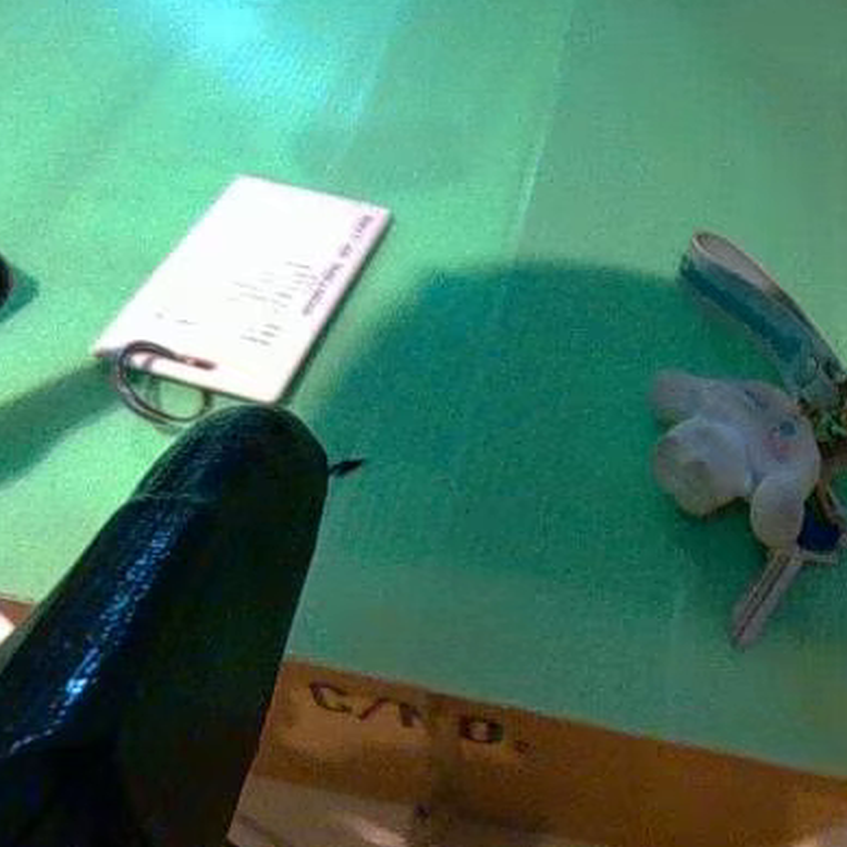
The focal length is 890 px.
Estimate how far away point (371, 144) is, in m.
0.309
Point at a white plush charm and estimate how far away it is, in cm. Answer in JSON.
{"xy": [741, 445], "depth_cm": 21.7}
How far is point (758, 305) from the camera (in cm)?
25.4
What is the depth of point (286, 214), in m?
0.279
